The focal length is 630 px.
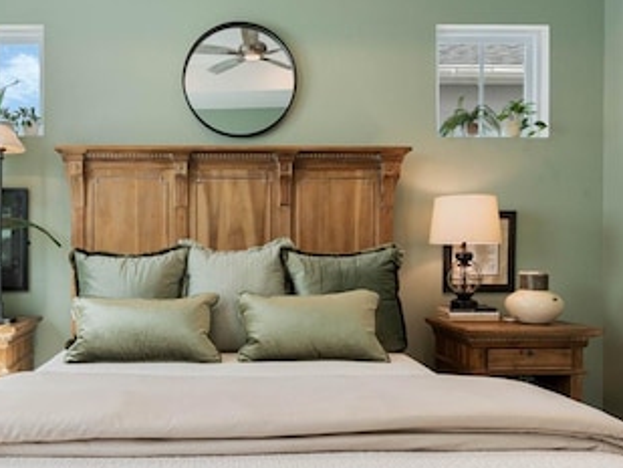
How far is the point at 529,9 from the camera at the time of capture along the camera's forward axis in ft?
12.3

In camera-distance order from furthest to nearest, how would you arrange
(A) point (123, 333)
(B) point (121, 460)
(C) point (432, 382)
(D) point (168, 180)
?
1. (D) point (168, 180)
2. (A) point (123, 333)
3. (C) point (432, 382)
4. (B) point (121, 460)

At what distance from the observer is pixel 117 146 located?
319 centimetres

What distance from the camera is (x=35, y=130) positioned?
133 inches

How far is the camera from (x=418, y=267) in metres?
3.63

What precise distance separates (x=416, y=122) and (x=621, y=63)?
110 cm

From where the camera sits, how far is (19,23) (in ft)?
10.9

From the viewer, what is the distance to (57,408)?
4.51 ft

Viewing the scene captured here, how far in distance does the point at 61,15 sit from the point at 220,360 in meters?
2.16

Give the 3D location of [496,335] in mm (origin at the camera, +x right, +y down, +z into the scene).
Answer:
(847, 484, 3103)

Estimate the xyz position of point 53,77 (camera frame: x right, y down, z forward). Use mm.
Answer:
(-1435, -867, 3346)

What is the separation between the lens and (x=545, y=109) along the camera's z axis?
12.5 ft

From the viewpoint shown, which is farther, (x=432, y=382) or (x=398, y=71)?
(x=398, y=71)

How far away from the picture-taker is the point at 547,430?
1524 millimetres

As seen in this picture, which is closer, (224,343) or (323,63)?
(224,343)

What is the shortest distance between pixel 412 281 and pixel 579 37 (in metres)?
1.64

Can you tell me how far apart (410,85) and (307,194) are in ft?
2.83

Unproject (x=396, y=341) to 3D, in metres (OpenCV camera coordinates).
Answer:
(0.37, 0.50, 2.95)

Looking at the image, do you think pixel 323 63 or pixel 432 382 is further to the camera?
pixel 323 63

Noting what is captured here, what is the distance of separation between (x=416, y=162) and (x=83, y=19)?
6.56ft

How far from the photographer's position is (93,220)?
3204mm

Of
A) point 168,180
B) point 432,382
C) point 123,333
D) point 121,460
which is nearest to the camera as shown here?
point 121,460

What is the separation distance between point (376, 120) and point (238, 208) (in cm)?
93
